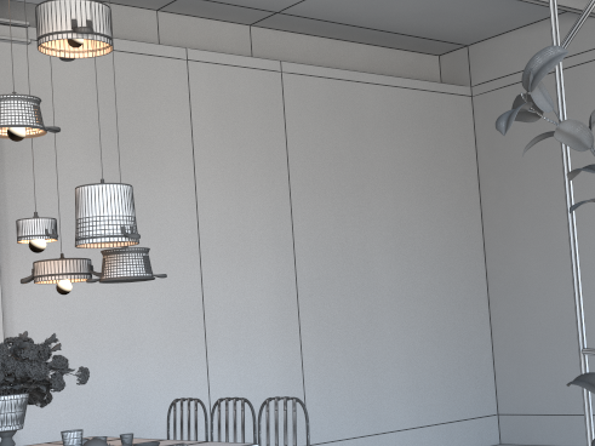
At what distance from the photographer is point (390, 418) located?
10.4 m

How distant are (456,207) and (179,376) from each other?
12.2 feet

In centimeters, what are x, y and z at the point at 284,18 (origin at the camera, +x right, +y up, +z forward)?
(-12, 194, 1038)

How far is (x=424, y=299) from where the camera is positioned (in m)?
10.8

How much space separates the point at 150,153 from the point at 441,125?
3463 millimetres

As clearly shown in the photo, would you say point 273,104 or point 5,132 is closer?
point 5,132

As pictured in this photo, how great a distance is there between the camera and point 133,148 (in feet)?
29.9

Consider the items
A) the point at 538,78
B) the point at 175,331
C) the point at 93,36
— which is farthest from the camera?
the point at 175,331

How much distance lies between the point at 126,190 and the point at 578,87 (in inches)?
246

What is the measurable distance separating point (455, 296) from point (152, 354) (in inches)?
140

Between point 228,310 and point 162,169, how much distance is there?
134 cm

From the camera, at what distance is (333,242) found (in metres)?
10.2

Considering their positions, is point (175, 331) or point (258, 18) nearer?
point (175, 331)

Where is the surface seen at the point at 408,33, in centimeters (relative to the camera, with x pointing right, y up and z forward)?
(115, 195, 1108)

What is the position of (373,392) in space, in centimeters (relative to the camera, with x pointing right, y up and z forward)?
(73, -163, 1029)

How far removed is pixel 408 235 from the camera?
10816 millimetres

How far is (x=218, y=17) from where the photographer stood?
1025cm

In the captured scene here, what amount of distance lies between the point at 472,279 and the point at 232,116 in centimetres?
325

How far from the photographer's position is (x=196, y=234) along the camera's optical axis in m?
9.37

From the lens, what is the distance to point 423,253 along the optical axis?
10904 millimetres

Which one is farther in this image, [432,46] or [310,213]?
[432,46]

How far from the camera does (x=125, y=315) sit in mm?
8879

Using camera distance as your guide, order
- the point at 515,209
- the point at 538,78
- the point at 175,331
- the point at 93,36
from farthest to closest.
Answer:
the point at 515,209
the point at 175,331
the point at 93,36
the point at 538,78
